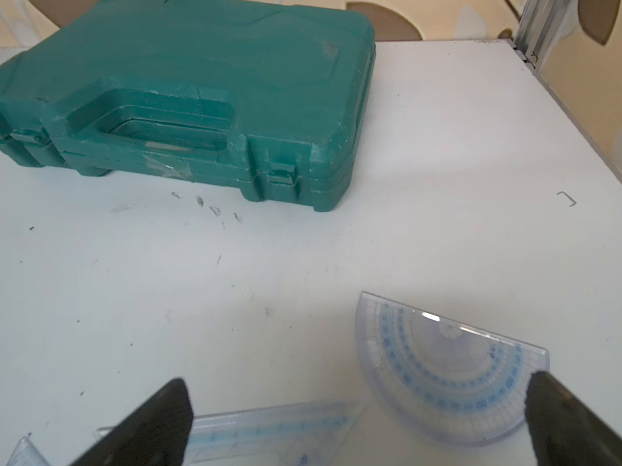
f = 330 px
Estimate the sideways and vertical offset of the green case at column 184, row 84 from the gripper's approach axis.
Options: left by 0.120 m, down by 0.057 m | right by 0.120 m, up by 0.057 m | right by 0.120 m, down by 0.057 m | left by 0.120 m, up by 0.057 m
left by 0.120 m, up by 0.057 m
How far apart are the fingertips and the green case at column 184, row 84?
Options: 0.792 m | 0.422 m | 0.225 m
0.225 m
